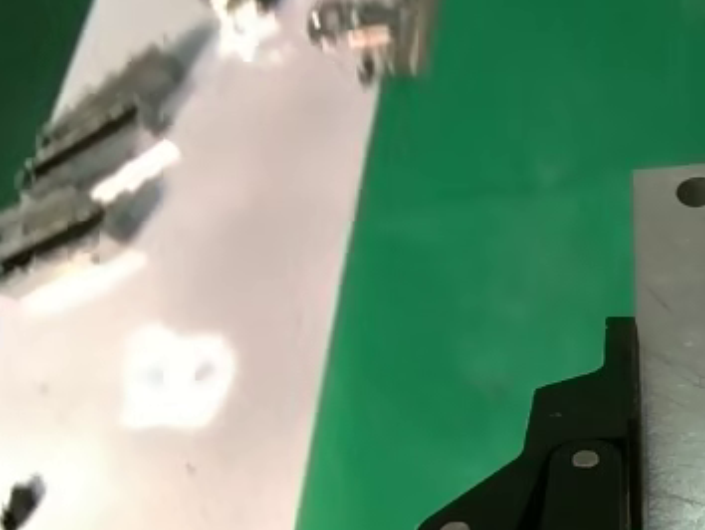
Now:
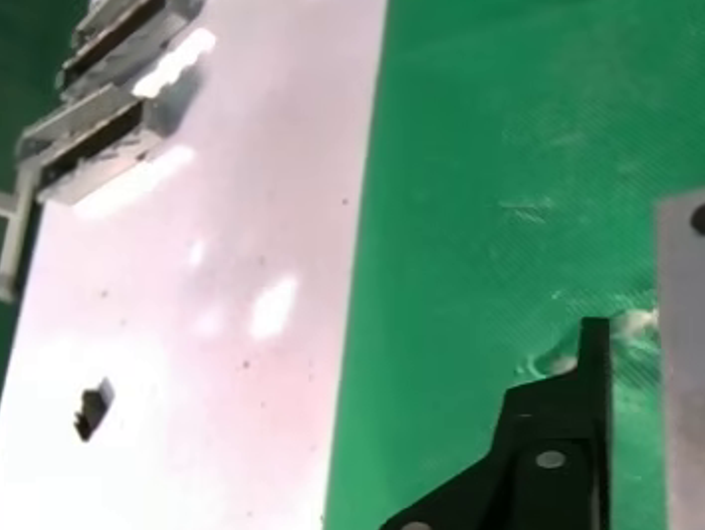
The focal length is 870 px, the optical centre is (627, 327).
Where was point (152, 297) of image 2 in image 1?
[95, 397]
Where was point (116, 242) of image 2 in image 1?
[62, 339]
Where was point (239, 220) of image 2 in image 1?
[192, 329]
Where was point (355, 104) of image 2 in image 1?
[315, 231]
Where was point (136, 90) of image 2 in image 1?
[95, 193]
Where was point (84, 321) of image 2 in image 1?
[19, 415]
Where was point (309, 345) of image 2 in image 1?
[254, 455]
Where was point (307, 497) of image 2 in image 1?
out of view
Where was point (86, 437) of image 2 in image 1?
out of view
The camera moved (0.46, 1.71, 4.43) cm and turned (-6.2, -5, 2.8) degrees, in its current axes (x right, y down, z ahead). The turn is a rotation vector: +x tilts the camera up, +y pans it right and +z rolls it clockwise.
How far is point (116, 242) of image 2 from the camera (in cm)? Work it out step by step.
In image 1: (62, 339)
Lens distortion: too large to triangulate
Depth by eye ≈ 55.6 cm
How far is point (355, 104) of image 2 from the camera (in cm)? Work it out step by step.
In image 1: (315, 231)
Lens distortion: small
With the camera's turn undone = (315, 231) rotated by (6.2, 5, -2.8) degrees = (387, 152)
Shift in y = 152 − 104 = 48 px
Pixels from centre = 152 − 327 = -175 px
Depth = (focal length × move down − pixels from centre × move ahead) ÷ shift = (870 × 1.71 − (-175) × 4.43) ÷ 48 = (1487.7 − (-775.25)) ÷ 48 = 2262.95 ÷ 48 = 47.1 cm
